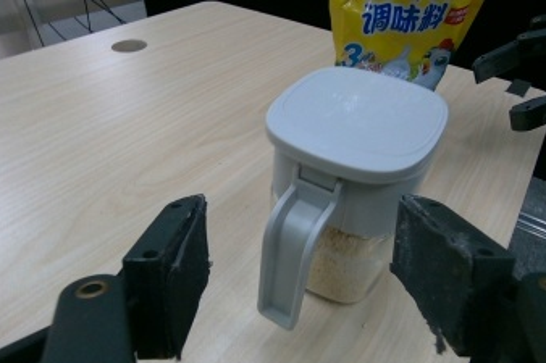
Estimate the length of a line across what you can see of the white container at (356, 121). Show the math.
Real span ≈ 14.0 cm
Edges: (273, 321), (374, 74)
Span in the image = sqrt((374 - 273)^2 + (321 - 74)^2) = 267 px
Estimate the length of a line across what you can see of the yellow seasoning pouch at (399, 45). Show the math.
Real span ≈ 10.2 cm
Edges: (335, 45), (457, 45)
Span in the image = 457 - 335 = 122 px
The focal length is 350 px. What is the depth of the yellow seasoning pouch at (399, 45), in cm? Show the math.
Depth = focal length * real span / span in the image = 350 * 10.2 / 122 = 29.3 cm
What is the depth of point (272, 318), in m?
0.180
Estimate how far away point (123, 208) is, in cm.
26.4
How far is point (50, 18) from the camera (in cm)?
144.9
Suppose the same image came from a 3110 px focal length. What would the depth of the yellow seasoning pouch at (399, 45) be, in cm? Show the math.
Depth = focal length * real span / span in the image = 3110 * 10.2 / 122 = 260.0 cm
